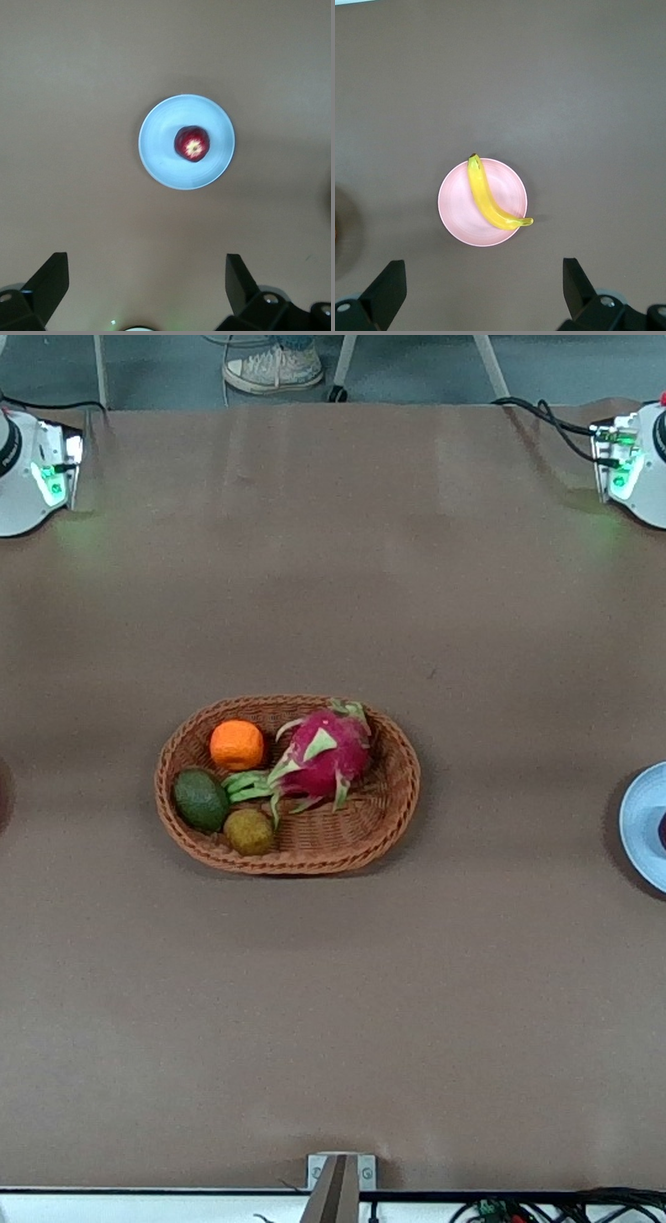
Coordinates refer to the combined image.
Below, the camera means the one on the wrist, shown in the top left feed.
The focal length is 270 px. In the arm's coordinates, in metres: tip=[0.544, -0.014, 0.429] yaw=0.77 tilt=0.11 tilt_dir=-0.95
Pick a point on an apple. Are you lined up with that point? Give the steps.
Apple: at (192, 144)
Spot straight below the gripper: (161, 157)
Error right in the picture ≈ 0.059 m
Error up in the picture ≈ 0.038 m
Picture right, in the arm's axes = (cos(yaw), sin(yaw)) = (cos(0.77), sin(0.77)) = (0.718, 0.696)
Picture up, in the arm's axes = (-sin(yaw), cos(yaw)) = (-0.696, 0.718)
Move = error right × picture right + error up × picture up = 0.059 × (0.718, 0.696) + 0.038 × (-0.696, 0.718) = (0.016, 0.068) m
New position = tip + move = (0.544, -0.014) + (0.016, 0.068) = (0.560, 0.054) m
Length of the move = √(0.016² + 0.068²) = 0.070 m
Lined up (within 0.02 m)? 0.070 ≥ 0.02, so no
